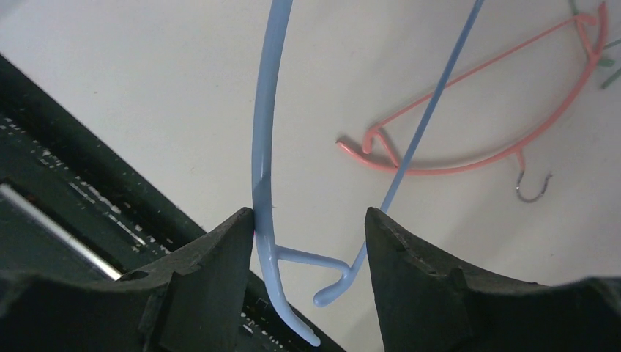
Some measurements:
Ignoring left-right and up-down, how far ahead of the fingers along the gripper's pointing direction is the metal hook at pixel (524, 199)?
15.9 centimetres.
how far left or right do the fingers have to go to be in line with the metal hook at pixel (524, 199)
Right by 28.8 centimetres.
